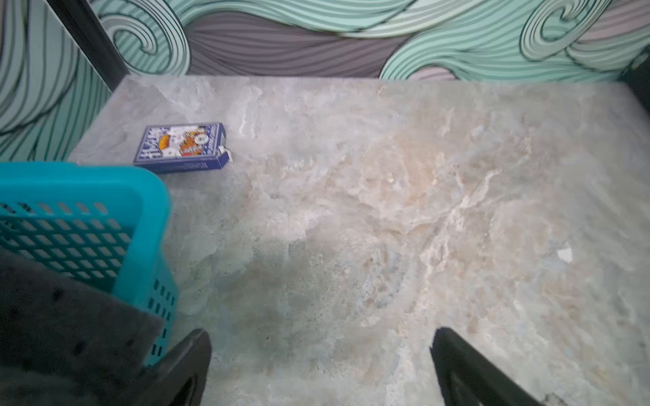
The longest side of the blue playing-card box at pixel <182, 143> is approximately 10 centimetres.
